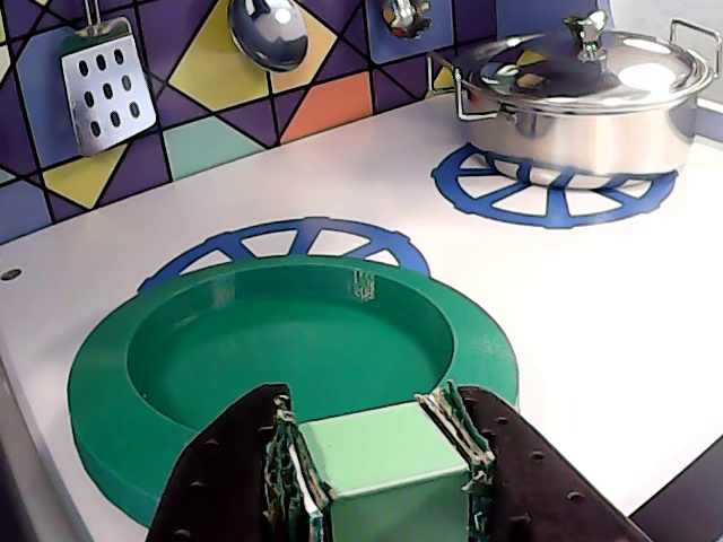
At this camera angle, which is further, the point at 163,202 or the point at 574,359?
the point at 163,202

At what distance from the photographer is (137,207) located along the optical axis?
352 millimetres

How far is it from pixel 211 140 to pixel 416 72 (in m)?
0.152

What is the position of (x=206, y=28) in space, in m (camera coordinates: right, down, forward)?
(-0.091, -0.120, 0.363)

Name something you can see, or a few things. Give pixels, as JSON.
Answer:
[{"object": "ladle", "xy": [269, 31]}, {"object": "shiny silver pot", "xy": [588, 95]}, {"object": "lid", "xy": [102, 395]}, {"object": "slotted spatula", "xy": [107, 84]}, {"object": "blue burner ring", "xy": [298, 243]}]

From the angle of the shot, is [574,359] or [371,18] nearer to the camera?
[574,359]

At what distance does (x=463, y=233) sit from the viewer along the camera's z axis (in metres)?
0.312

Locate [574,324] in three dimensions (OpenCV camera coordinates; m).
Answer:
(0.064, 0.020, 0.254)

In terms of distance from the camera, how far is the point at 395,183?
36.2 cm

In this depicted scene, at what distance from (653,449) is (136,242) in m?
0.229

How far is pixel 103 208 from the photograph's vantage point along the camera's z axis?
35.4 centimetres

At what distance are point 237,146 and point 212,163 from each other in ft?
0.058

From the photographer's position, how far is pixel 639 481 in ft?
0.620

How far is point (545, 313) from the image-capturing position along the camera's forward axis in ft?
0.857

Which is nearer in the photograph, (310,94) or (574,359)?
(574,359)

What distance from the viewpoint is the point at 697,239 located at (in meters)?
0.305

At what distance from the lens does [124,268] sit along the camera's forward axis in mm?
300

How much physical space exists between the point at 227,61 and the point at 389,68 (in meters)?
0.116
